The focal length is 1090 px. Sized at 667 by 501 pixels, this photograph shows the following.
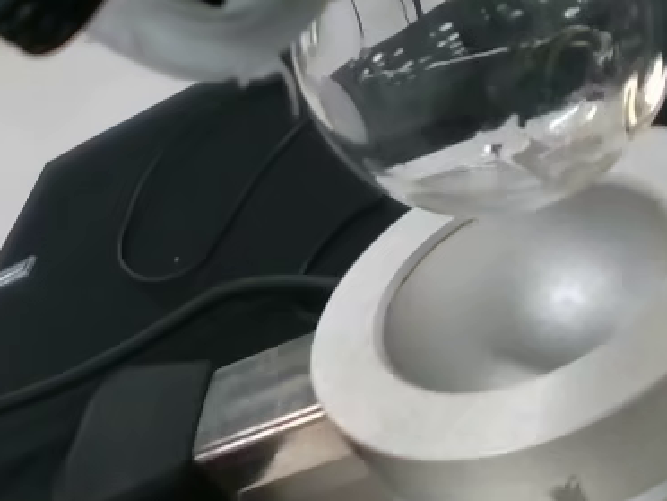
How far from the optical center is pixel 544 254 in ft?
0.643

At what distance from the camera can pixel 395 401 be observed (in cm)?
17.1

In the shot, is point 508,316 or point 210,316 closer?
point 508,316

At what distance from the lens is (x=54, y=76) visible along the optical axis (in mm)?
3839

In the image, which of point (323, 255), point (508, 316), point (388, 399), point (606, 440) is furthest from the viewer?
point (323, 255)

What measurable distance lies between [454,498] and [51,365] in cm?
38.8

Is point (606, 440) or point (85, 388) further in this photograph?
point (85, 388)

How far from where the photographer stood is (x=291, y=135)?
0.573m

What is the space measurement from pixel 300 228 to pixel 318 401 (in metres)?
0.309

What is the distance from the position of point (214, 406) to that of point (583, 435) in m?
0.078

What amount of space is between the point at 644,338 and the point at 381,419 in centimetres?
4.1

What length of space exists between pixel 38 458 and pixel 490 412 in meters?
0.342

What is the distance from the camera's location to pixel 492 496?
0.522 ft

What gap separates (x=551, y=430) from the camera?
0.495 ft

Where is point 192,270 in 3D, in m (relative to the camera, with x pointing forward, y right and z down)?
(0.520, -0.067, 0.009)

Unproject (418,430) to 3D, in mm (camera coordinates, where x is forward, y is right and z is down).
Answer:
(163, 13, 27)

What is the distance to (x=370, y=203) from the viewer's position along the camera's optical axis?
0.479m

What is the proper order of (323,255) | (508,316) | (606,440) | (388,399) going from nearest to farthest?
(606,440) < (388,399) < (508,316) < (323,255)

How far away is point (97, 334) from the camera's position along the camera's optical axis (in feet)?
1.701

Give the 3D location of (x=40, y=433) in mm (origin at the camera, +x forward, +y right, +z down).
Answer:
(475, -129, 81)

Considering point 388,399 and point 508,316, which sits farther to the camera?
point 508,316

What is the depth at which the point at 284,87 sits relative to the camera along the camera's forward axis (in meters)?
0.639
